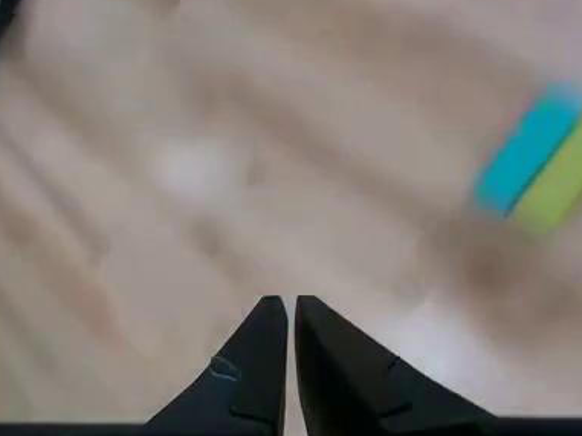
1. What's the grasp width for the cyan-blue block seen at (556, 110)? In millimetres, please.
about 26 mm
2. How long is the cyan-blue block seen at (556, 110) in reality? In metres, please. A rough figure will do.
about 0.09 m
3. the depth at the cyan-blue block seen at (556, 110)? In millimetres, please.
about 307 mm
